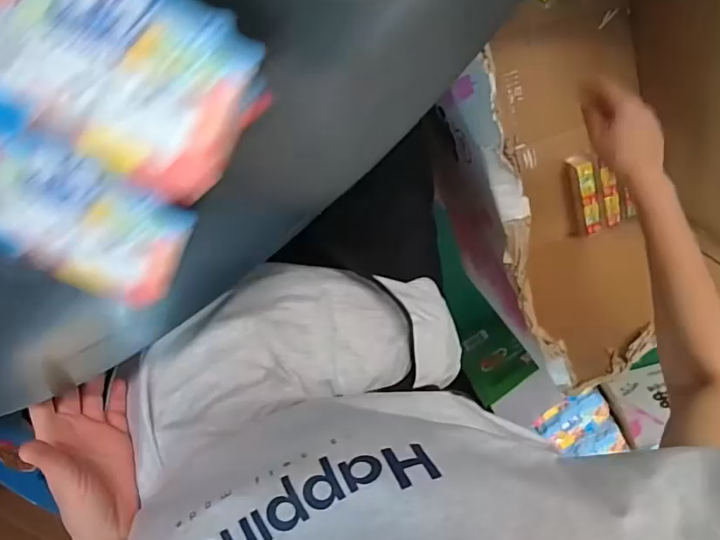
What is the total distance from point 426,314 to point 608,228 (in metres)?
0.505

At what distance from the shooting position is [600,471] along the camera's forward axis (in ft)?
0.743

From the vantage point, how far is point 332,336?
14.97 inches

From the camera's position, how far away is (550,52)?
2.248 ft

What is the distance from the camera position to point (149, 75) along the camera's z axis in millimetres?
205

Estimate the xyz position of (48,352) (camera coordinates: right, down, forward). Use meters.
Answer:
(-0.198, 0.047, 0.293)

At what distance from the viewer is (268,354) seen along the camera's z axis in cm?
36.1

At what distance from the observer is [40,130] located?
21.3 cm

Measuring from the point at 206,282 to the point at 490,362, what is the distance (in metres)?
0.920

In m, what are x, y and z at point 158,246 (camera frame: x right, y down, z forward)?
(-0.107, -0.013, 0.270)

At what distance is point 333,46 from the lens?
24.5 cm

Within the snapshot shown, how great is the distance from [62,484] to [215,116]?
0.840 ft

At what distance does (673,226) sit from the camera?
427 mm

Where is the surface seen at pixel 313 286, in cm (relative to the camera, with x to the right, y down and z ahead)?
(-3.5, 1.2, 40.2)

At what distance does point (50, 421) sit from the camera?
0.333 metres
